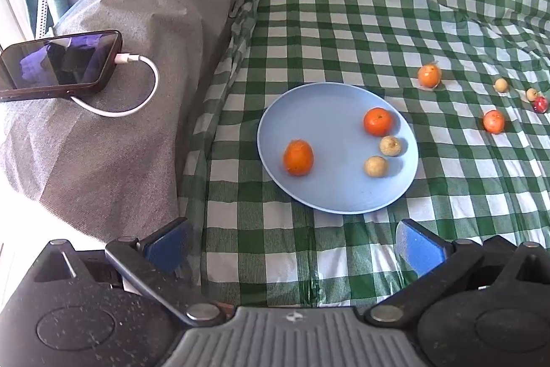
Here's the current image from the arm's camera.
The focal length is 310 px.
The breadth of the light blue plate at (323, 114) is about 192 mm.
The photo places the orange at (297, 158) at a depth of 336 mm.
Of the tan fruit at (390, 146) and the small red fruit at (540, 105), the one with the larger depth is the small red fruit.
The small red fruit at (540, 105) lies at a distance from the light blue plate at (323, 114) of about 431 mm.
